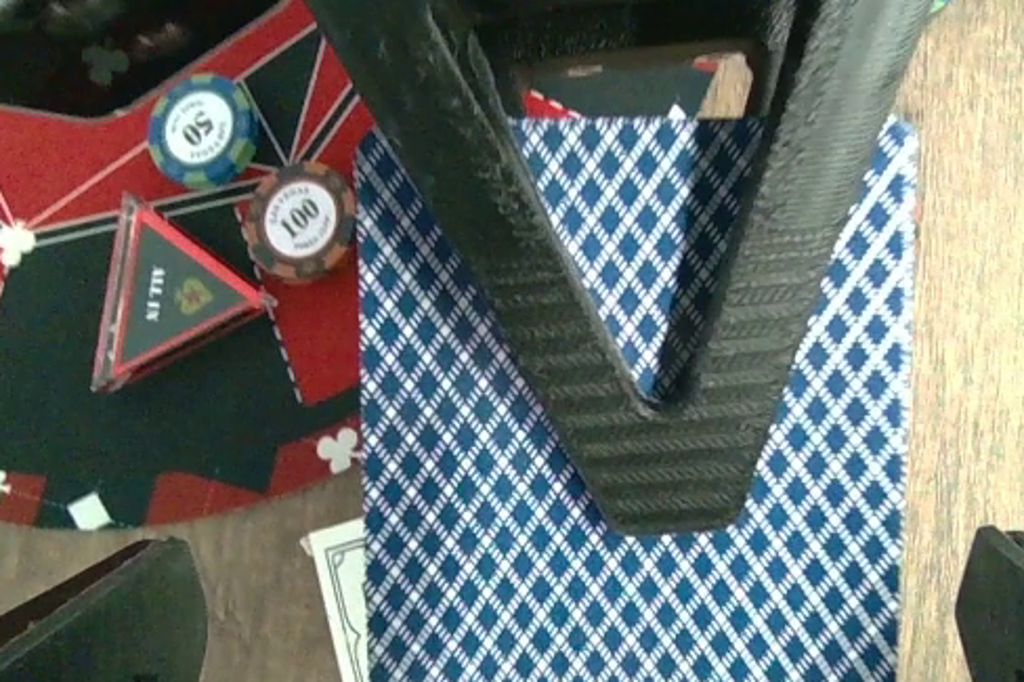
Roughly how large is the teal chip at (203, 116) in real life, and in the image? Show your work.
Actual size ≈ 4.0 cm
Edges: (203, 76), (203, 185)
Size in the image = 185 − 76 = 109 px
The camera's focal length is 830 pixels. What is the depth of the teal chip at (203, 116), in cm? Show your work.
Distance from the camera = focal length × actual size / size in the image = 830 × 4.0 / 109 = 30.5 cm
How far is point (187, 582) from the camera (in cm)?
9.5
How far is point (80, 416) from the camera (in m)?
0.287
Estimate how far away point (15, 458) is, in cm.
28.9
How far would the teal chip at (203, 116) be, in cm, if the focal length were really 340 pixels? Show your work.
Distance from the camera = focal length × actual size / size in the image = 340 × 4.0 / 109 = 12.5 cm
